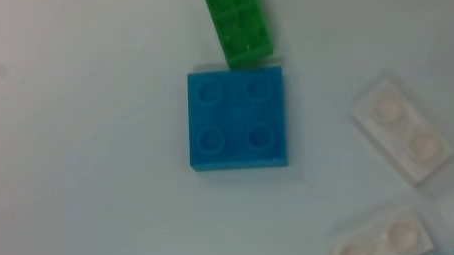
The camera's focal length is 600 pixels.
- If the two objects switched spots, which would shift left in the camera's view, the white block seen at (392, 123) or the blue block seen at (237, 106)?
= the white block
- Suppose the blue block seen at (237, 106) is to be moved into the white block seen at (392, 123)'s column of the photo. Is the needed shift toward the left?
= no
